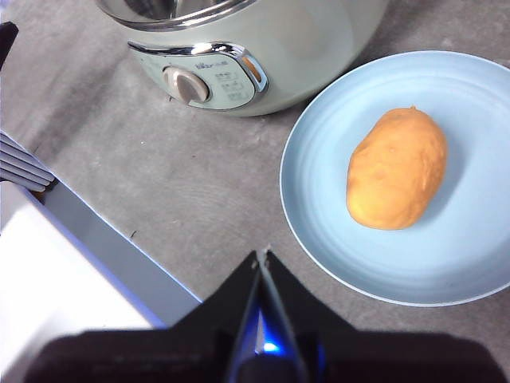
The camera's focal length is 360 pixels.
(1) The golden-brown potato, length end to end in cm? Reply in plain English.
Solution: Estimated 8.8 centimetres.
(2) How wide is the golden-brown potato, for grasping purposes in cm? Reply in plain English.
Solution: Best guess: 6.0 centimetres.
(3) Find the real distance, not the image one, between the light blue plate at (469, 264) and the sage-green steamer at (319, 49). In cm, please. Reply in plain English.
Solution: roughly 19.0 centimetres
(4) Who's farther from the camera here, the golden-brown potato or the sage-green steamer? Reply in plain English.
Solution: I'd go with the sage-green steamer.
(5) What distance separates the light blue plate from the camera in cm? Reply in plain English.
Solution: 24.8 centimetres, roughly.
